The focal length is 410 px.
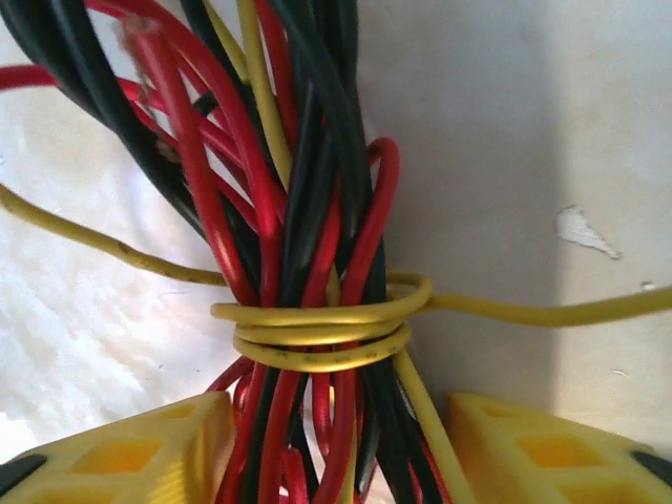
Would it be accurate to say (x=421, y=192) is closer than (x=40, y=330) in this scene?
Yes

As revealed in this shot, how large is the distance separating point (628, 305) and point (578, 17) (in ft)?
0.162

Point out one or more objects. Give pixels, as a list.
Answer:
- yellow wire (315, 331)

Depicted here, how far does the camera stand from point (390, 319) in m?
0.072

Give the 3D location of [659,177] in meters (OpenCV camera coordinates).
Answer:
(0.053, -0.013, 0.066)

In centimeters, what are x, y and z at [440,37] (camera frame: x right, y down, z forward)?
(1.9, -4.0, 7.5)

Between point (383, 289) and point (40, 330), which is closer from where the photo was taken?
point (383, 289)

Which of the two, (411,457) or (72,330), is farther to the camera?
(72,330)

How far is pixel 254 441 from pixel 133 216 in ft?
0.257

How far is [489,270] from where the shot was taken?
0.267ft

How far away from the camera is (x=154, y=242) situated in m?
0.120

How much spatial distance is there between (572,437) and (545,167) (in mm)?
47

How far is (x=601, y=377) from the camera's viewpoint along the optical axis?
0.077m

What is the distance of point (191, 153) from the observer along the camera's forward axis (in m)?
0.067

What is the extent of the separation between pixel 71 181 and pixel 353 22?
10.9cm

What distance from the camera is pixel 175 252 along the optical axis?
0.385ft

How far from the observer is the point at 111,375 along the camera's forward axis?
14.6 cm

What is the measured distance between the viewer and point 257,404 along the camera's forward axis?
77mm
